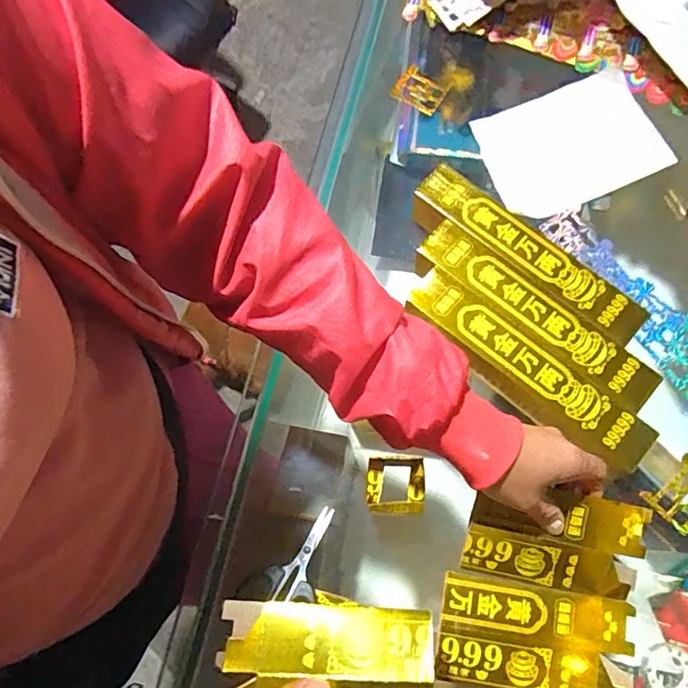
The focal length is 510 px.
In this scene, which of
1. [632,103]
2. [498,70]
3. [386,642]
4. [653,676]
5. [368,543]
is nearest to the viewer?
[386,642]

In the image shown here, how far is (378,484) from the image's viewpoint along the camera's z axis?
375mm

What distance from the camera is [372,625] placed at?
0.30 m

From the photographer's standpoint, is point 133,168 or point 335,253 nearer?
point 133,168

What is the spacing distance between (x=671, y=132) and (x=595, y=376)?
11.96 inches

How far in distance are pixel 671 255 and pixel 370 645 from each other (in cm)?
68.8

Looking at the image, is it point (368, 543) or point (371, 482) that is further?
point (368, 543)

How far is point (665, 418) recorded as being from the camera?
64.2 cm

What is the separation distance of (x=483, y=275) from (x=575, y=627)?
0.30 m

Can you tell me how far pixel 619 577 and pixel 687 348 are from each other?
8.70 inches

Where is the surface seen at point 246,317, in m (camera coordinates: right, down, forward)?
(-0.057, -0.012, 0.324)

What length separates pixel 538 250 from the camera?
45.0cm

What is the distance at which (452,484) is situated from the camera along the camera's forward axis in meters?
0.65

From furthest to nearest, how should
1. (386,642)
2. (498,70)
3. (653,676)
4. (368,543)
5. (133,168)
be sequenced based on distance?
(498,70), (368,543), (653,676), (386,642), (133,168)

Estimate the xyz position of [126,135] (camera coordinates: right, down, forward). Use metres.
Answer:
(-0.096, -0.091, 0.257)

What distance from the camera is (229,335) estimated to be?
121.6 centimetres

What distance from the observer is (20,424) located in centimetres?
20.2

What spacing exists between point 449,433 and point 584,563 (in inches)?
6.92

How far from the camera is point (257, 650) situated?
294mm

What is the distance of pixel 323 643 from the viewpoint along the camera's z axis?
295mm

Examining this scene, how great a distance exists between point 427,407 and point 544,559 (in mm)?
186

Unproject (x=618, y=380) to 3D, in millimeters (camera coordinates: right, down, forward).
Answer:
(228, 33, 395)
